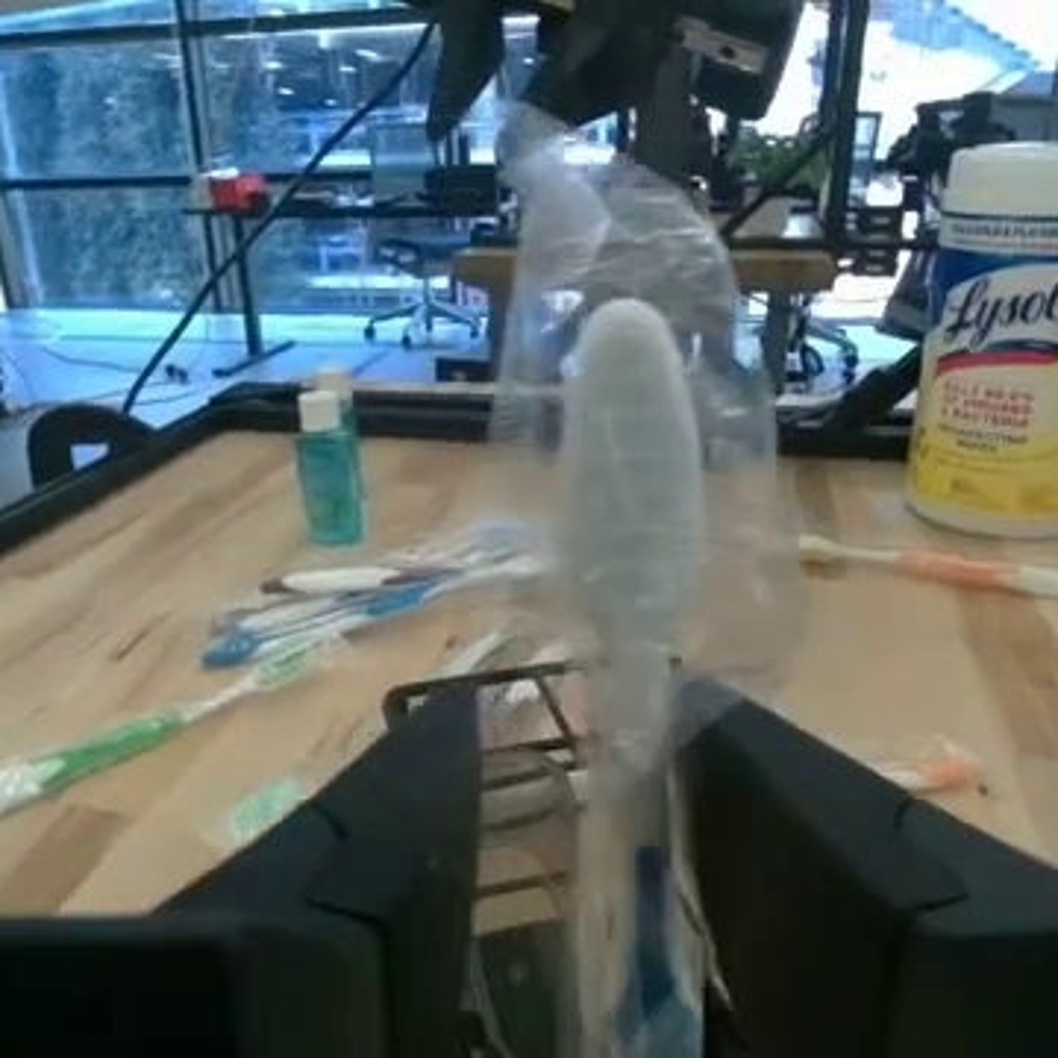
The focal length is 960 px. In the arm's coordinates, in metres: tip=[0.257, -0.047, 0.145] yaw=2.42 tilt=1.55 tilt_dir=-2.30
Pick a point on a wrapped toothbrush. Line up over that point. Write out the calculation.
Wrapped toothbrush: pixel (630, 589)
Going straight down, the gripper lands at: (587, 703)
Gap right in the image ≈ 0.003 m
Gap up in the image ≈ -0.005 m (measured parallel to the ground, though from here the point appears above the landing spot)
Image right, in the arm's axes = (cos(yaw), sin(yaw)) = (cos(2.42), sin(2.42)) = (-0.751, 0.661)
Image up, in the arm's axes = (-sin(yaw), cos(yaw)) = (-0.661, -0.751)
Move = gap right * image right + gap up * image up = 0.003 * (-0.751, 0.661) + (-0.005) * (-0.661, -0.751) = (0.001, 0.006) m
New position = tip + move = (0.257, -0.047) + (0.001, 0.006) = (0.258, -0.041) m
Length of the move = sqrt(0.001^2 + 0.006^2) = 0.006 m
Lined up already (within 0.02 m)? 0.006 < 0.02, so yes
